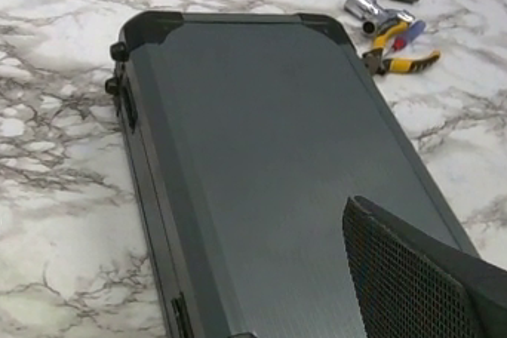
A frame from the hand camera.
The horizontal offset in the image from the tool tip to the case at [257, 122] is 5.3 cm right.
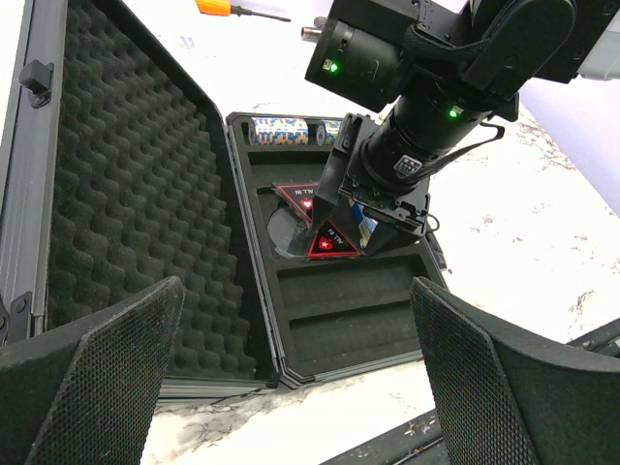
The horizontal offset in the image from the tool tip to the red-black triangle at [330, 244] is 2.5 cm right.
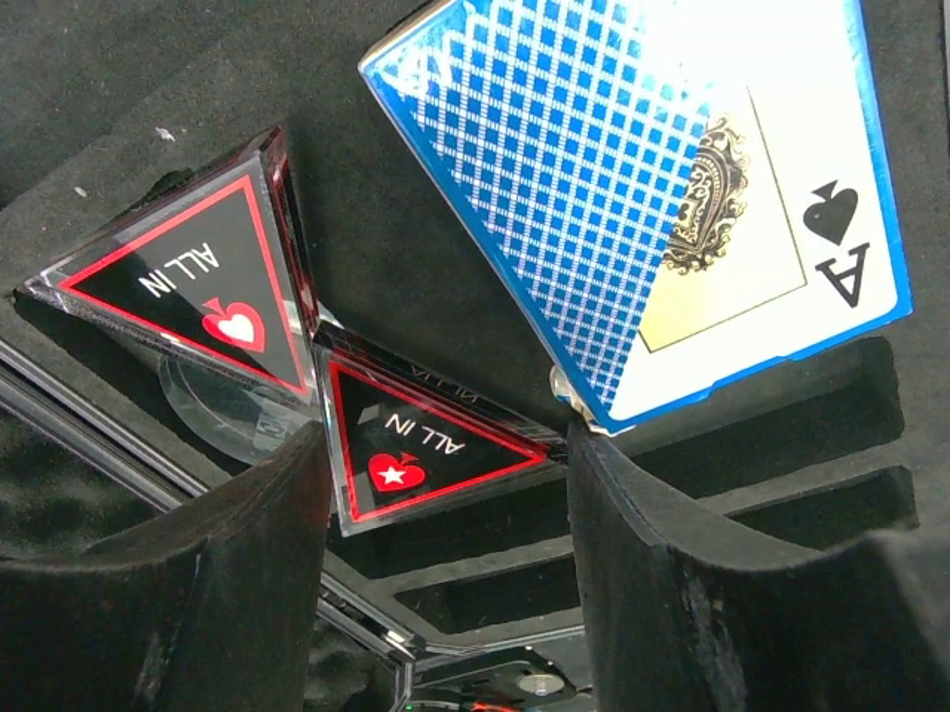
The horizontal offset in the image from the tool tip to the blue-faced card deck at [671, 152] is 3.6 cm right.
